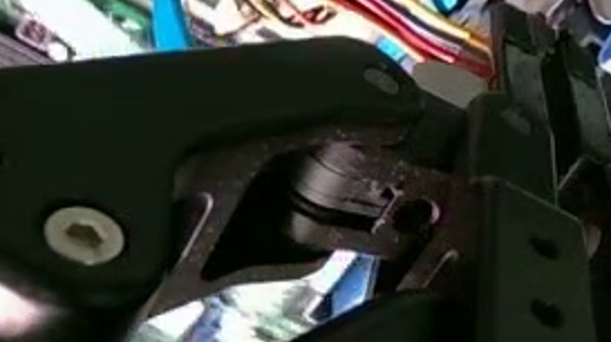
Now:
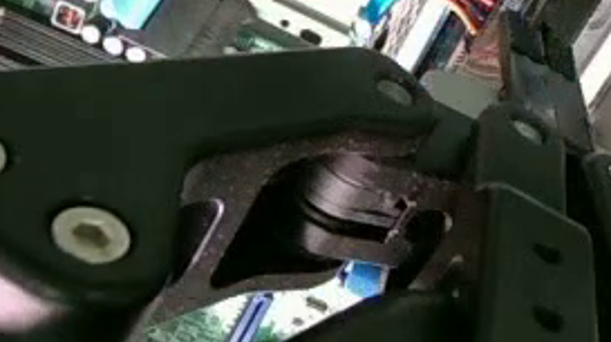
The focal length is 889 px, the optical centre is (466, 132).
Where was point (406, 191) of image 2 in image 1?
moved
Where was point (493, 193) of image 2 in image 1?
on the gripper
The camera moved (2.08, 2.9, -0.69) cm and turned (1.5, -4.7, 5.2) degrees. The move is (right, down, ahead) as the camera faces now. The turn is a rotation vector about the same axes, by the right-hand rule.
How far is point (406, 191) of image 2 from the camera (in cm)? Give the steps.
In image 1: it moved, so can't triangulate
Depth: about 11.4 cm
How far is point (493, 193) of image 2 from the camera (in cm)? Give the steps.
In image 1: it moves with the camera, so can't triangulate
Depth: about 10.0 cm
